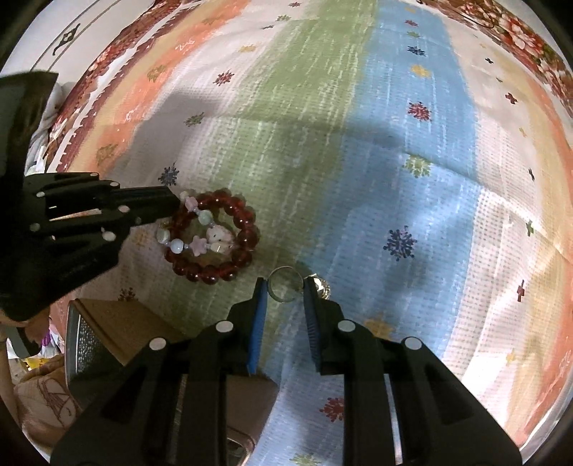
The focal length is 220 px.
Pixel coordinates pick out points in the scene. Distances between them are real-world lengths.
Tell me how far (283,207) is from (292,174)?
0.080 ft

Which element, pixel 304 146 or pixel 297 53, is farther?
pixel 297 53

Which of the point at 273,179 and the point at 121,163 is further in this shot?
the point at 121,163

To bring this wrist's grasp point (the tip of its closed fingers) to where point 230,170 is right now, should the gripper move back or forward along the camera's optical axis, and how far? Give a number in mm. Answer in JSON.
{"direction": "forward", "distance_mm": 28}

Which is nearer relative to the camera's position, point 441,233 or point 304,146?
point 441,233

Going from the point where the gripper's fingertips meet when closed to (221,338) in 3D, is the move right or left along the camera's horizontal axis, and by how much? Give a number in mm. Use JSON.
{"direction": "left", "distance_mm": 25}

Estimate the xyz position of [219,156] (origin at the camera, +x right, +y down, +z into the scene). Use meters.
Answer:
(-0.053, -0.060, 0.161)

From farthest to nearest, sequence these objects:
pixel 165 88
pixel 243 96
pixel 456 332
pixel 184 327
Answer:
1. pixel 165 88
2. pixel 243 96
3. pixel 184 327
4. pixel 456 332

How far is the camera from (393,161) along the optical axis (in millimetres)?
137

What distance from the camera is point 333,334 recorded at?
78mm

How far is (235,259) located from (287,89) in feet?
0.490

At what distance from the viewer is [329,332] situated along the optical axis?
0.258ft

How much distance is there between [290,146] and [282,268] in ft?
0.283

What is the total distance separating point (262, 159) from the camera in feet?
0.506

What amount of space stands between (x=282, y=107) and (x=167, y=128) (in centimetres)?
11.6

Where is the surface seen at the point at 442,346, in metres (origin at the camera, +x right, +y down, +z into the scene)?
(0.105, 0.077, 0.105)

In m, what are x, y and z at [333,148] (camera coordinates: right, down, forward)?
(0.034, -0.059, 0.146)

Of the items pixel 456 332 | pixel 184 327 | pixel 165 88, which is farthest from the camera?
pixel 165 88

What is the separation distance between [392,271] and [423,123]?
0.402ft

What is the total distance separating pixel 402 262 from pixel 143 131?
27.2cm

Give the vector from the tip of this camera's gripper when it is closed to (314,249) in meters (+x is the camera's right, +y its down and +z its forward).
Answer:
(0.017, -0.025, 0.008)

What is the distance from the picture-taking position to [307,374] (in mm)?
120

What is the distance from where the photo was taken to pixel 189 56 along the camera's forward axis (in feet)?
0.673

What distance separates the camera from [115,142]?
0.193 metres

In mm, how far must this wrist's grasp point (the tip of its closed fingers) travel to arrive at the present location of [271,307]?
17

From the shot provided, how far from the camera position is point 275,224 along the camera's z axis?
0.144 meters

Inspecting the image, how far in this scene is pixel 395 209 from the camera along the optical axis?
0.433ft
